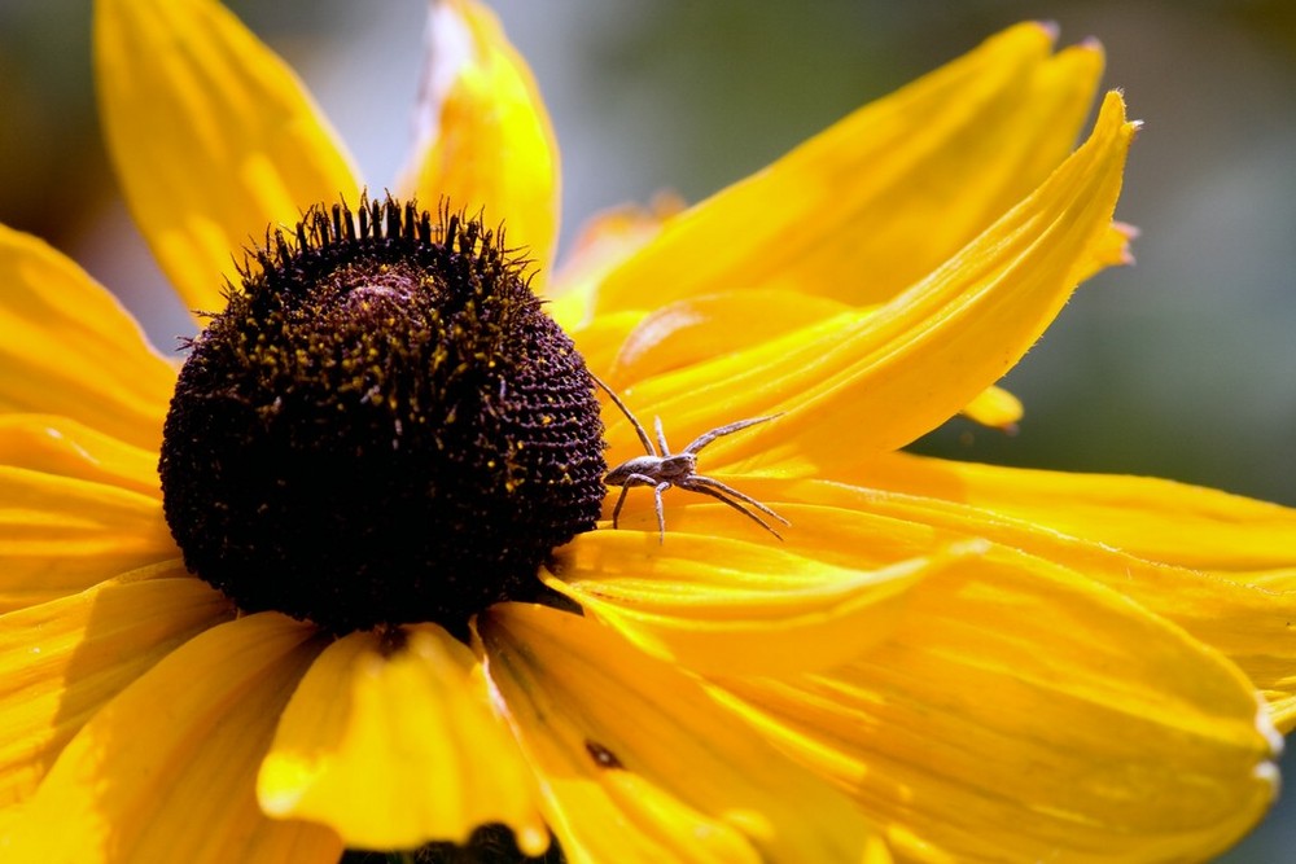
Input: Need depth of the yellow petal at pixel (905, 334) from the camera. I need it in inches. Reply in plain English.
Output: I'd say 4.1 inches.
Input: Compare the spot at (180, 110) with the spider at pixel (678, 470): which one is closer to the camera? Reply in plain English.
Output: The spider at pixel (678, 470) is closer.
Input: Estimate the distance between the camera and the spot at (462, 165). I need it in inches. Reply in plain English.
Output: The camera is 5.0 inches from the spot at (462, 165).
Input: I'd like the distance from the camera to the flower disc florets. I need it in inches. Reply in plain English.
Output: 3.9 inches from the camera.
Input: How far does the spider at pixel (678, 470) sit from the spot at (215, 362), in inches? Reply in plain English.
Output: 0.8 inches or so.
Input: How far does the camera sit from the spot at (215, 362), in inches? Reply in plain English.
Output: Approximately 4.0 inches.
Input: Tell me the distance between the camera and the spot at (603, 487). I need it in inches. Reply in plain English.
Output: I'd say 4.1 inches.
